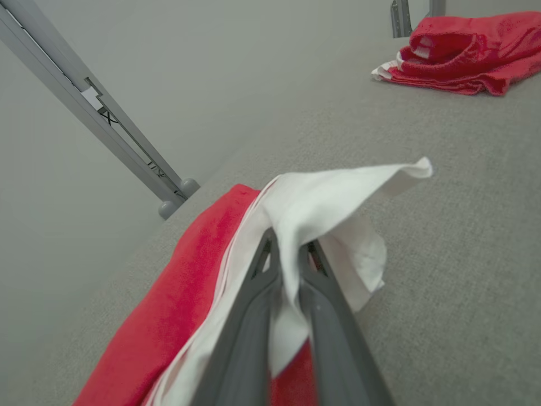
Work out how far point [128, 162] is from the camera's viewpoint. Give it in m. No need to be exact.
around 0.56 meters
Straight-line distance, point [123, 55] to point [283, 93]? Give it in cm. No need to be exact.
around 39 centimeters
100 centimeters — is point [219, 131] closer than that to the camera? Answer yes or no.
yes
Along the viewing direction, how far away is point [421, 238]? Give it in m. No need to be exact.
around 0.19 meters
